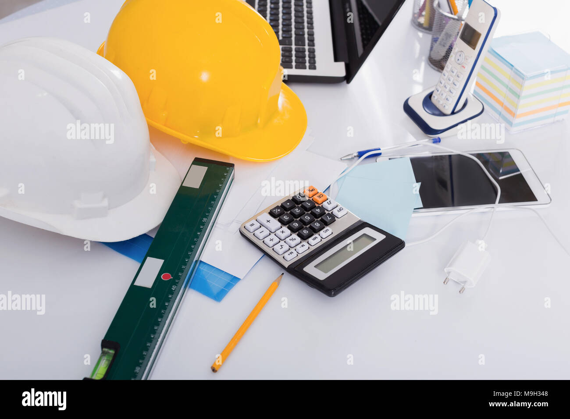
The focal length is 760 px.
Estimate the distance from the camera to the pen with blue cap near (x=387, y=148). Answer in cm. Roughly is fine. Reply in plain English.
95 cm or so.
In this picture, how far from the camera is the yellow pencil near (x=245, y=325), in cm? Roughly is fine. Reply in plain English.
Looks like 75 cm.
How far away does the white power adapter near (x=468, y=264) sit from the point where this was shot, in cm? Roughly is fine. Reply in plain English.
Depth: 79 cm.
